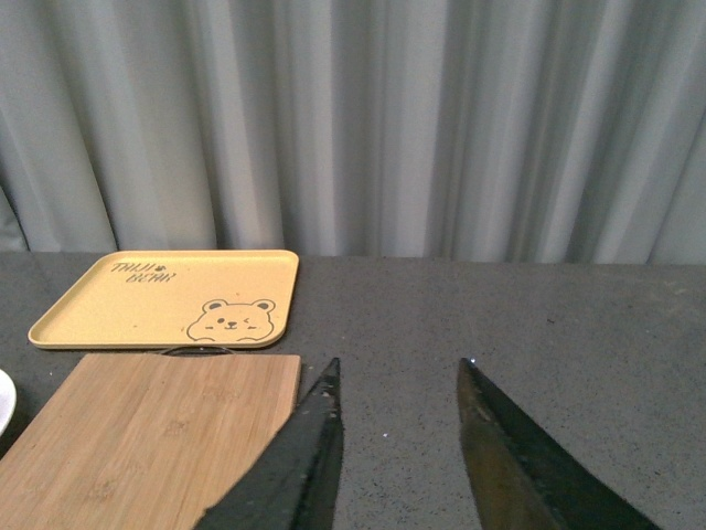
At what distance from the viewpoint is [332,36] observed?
1.862ft

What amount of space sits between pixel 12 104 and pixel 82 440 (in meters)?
0.476

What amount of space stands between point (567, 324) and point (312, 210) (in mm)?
408

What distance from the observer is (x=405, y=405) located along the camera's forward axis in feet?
1.454

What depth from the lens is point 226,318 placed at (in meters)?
0.568

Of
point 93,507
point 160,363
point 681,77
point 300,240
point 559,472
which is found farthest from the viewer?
point 300,240

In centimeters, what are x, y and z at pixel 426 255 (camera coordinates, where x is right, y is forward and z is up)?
(12.0, 72.4, 2.4)

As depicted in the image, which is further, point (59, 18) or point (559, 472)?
point (59, 18)

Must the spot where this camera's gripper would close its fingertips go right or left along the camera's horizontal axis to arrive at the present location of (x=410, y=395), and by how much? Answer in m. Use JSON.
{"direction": "right", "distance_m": 0.051}

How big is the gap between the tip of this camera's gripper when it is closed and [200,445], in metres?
0.341

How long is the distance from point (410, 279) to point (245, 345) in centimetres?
27.2

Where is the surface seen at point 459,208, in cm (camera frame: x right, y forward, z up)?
(17.0, 70.7, 10.0)

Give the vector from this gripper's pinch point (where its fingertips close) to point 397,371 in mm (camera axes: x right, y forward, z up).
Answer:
(41, 386, -89)

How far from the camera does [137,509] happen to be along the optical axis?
0.334 m

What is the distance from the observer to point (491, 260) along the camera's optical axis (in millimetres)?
719

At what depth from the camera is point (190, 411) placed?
0.415m

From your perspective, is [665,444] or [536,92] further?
[536,92]

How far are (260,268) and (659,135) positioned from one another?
0.596 meters

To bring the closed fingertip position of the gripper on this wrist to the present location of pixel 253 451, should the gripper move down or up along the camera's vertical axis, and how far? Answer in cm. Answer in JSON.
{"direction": "down", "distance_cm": 13.2}

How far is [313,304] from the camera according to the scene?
0.604 m

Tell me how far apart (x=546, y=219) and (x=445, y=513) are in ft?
1.630

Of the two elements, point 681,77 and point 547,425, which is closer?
point 547,425

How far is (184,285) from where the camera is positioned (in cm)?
64.1

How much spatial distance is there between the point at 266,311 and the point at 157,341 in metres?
0.136

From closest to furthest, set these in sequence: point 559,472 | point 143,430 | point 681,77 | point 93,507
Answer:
1. point 559,472
2. point 93,507
3. point 143,430
4. point 681,77

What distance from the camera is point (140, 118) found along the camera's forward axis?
1.952 feet

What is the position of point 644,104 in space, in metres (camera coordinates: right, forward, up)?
(0.400, 0.598, 0.228)
